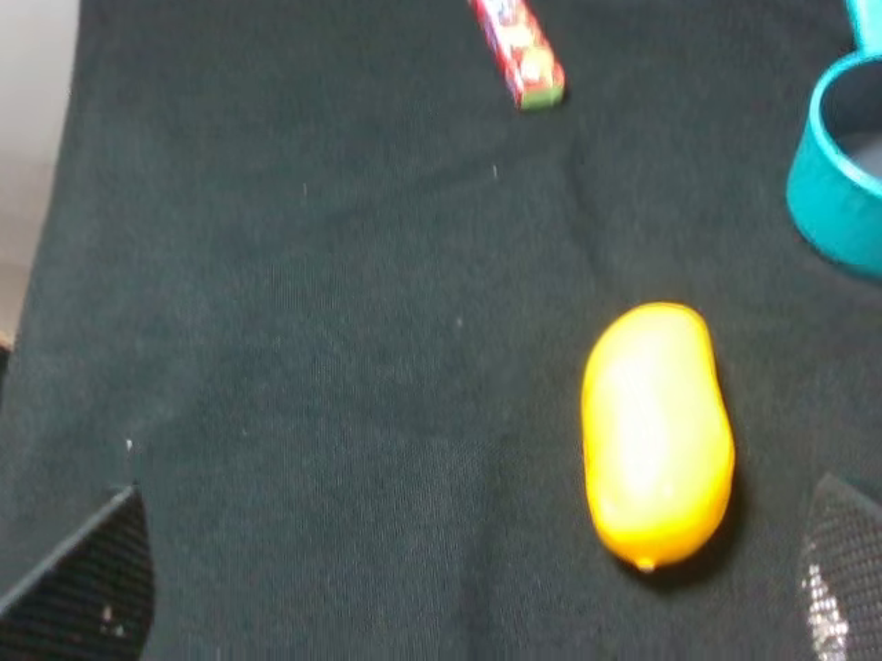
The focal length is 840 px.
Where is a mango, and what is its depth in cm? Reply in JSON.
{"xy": [658, 434], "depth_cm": 33.2}
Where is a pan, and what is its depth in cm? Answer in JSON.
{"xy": [841, 181], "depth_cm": 39.3}
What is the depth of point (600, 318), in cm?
41.8
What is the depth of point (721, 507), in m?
0.332
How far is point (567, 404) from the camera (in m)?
0.394
